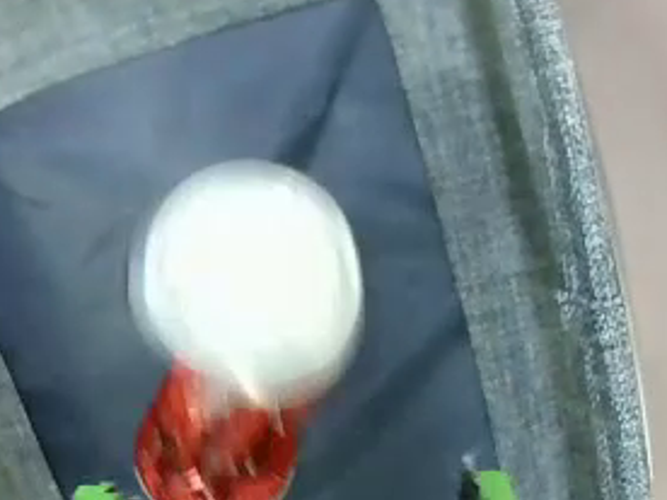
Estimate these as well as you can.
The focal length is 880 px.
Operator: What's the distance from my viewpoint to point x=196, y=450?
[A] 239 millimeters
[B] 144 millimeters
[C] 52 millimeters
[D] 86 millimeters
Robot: [A]
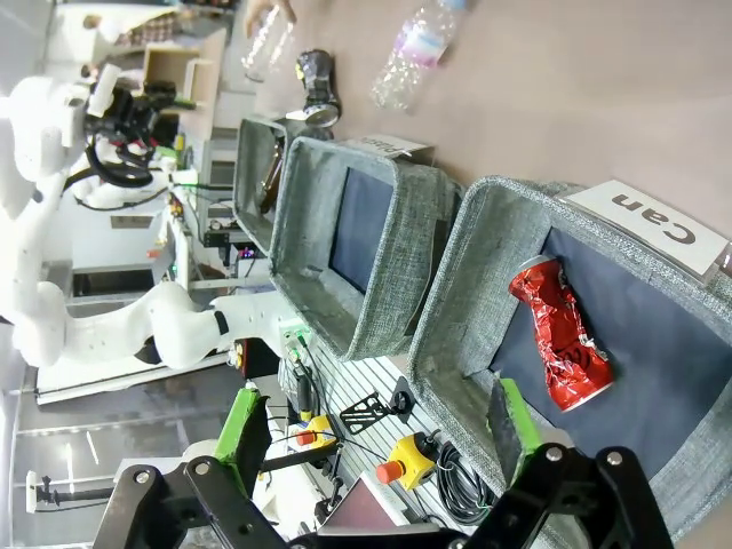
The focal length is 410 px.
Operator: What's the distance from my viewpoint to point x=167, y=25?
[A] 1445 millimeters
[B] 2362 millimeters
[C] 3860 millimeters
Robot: [C]
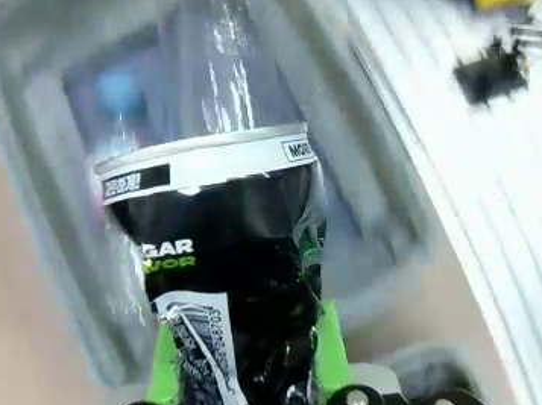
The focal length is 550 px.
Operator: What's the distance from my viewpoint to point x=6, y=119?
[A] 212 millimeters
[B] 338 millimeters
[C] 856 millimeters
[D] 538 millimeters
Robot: [B]
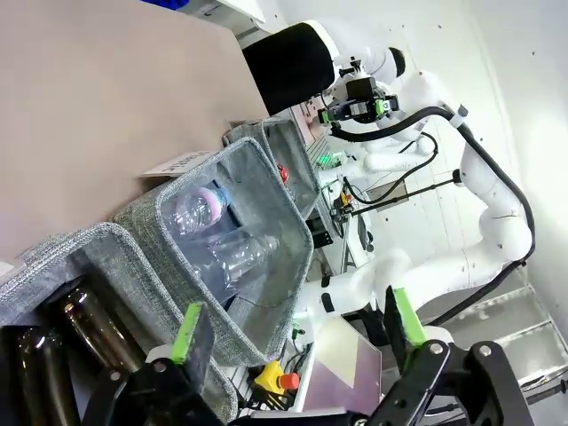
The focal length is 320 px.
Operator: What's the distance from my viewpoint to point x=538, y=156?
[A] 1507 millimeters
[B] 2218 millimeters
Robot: [B]
